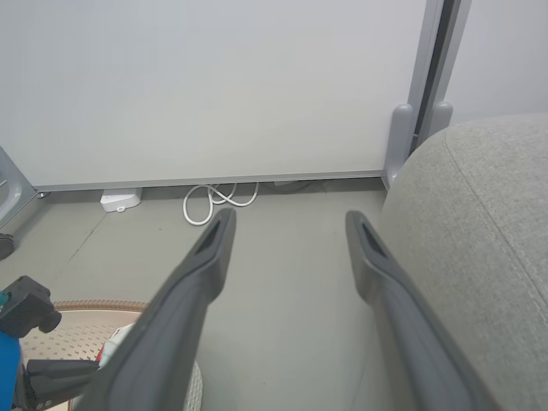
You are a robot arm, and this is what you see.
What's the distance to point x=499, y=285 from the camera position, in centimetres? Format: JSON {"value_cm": 15.8}
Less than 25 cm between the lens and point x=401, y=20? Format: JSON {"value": false}
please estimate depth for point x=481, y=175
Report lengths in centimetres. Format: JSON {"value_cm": 21.2}
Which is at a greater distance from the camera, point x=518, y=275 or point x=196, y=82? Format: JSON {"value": "point x=196, y=82"}
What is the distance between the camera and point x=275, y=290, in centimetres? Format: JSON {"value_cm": 54.1}
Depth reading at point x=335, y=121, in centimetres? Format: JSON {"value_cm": 57.6}
